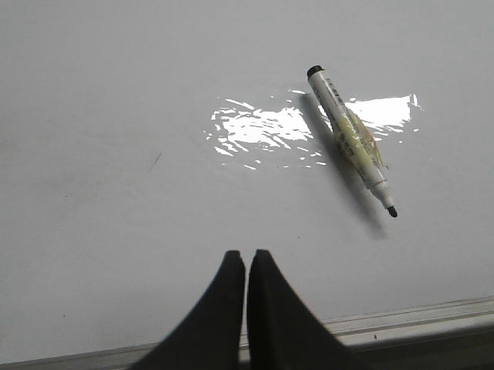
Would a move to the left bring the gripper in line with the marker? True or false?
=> false
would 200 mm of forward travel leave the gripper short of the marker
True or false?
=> false
